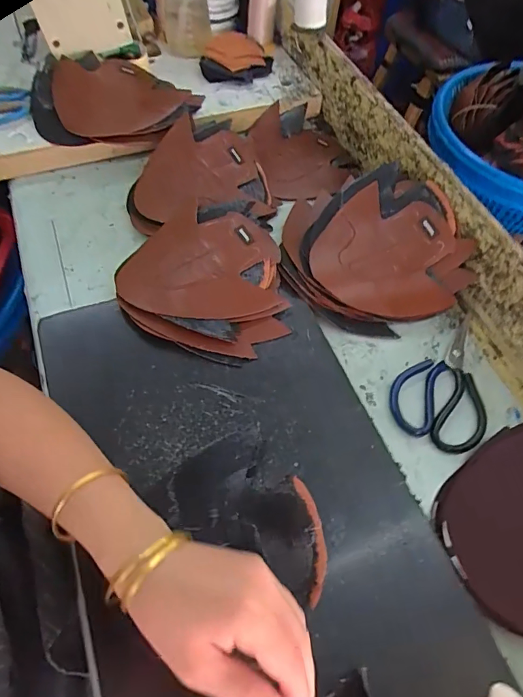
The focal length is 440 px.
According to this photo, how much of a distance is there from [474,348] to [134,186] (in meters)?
0.509

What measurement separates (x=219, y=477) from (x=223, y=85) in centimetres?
63.2

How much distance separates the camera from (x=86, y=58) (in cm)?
70.7

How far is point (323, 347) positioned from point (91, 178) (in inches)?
17.18

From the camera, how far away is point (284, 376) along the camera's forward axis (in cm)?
46.5

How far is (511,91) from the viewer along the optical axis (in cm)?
102.3

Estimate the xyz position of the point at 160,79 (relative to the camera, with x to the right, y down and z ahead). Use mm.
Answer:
(-166, -441, 720)

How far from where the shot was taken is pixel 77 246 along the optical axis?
581 mm

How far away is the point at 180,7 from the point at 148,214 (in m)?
0.400

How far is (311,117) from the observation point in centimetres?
74.7

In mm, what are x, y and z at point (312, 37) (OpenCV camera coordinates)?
(81, -490, 692)

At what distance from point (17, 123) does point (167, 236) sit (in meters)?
0.303

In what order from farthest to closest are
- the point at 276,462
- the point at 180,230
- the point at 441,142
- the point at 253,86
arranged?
the point at 441,142, the point at 253,86, the point at 180,230, the point at 276,462

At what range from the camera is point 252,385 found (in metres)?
0.459

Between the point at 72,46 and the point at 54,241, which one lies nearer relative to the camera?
the point at 54,241

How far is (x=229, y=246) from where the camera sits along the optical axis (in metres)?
0.527

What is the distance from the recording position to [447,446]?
0.471m

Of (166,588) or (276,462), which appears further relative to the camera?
(276,462)

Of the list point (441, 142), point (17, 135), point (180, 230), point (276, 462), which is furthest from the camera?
point (441, 142)

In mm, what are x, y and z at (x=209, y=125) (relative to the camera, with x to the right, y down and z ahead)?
(-78, -334, 658)

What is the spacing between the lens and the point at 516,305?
49.9 centimetres

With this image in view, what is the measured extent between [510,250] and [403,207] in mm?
148

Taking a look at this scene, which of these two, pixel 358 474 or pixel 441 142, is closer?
pixel 358 474
